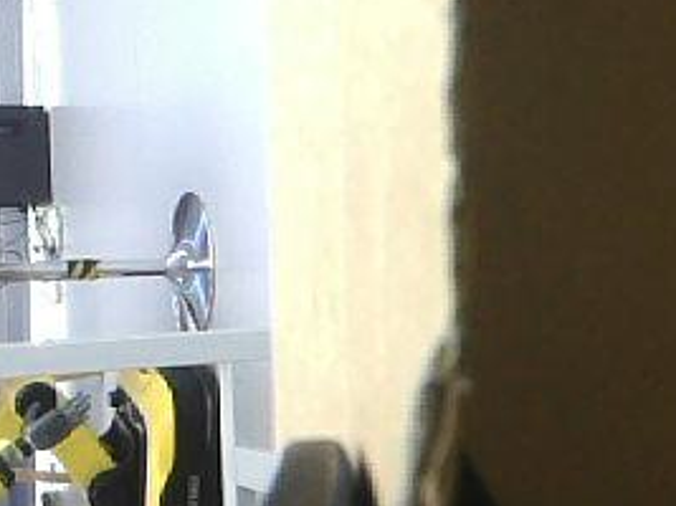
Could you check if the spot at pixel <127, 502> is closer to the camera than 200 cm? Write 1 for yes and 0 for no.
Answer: 0
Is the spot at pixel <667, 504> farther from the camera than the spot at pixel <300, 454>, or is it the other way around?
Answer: The spot at pixel <667, 504>
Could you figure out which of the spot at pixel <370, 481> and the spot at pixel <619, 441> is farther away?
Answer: The spot at pixel <619, 441>
